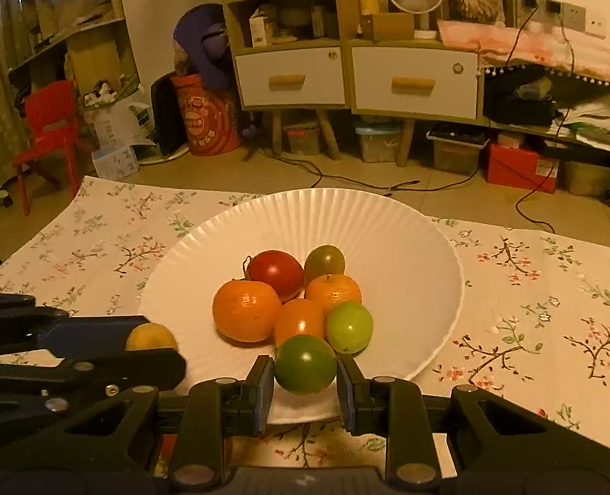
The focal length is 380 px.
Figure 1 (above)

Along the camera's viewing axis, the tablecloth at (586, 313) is 219 mm out.
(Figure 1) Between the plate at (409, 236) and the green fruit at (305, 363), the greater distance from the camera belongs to the plate.
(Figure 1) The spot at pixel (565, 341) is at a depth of 205 mm.
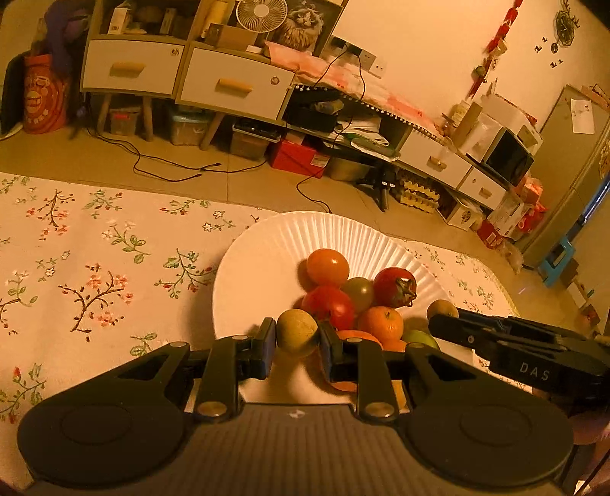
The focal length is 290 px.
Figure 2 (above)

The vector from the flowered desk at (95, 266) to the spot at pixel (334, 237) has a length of 201 mm.
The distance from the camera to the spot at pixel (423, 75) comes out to 1114 mm.
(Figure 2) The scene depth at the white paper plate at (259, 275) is 196 mm.
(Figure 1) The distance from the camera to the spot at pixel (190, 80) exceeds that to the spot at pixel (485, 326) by 1058 mm.
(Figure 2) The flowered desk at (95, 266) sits 170 mm from the camera.
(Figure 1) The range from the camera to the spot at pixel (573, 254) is 269 mm.
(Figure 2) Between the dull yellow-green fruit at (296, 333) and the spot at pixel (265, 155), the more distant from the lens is the spot at pixel (265, 155).
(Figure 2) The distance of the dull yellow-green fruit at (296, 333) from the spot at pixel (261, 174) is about 976 mm.
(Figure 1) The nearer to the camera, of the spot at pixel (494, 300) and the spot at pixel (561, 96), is the spot at pixel (494, 300).
